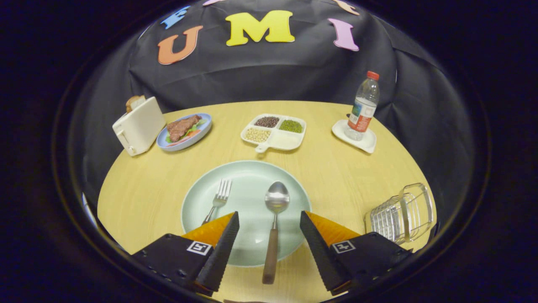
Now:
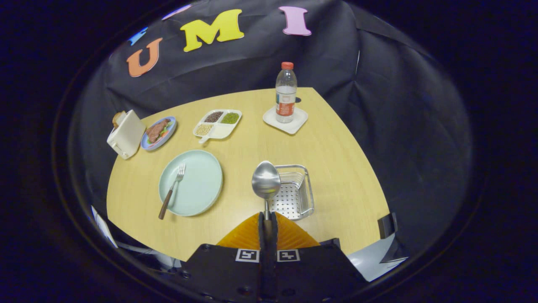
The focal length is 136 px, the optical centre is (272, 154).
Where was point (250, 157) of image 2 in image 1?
[332, 178]
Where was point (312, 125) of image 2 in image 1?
[379, 145]
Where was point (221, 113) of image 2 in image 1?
[276, 119]
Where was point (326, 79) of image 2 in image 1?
hidden
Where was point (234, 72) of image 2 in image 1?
[281, 78]
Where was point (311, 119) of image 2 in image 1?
[375, 139]
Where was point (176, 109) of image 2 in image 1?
[209, 108]
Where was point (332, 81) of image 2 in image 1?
hidden
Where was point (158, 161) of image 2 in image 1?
[181, 167]
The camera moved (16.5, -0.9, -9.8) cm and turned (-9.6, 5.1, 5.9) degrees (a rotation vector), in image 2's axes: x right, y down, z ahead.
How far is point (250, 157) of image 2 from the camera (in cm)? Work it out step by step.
In image 1: (332, 178)
Lens distortion: too large to triangulate
Estimated depth ~ 36.9 cm
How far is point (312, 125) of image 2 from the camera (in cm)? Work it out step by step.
In image 1: (379, 145)
Lens distortion: too large to triangulate
Estimated depth ~ 44.6 cm
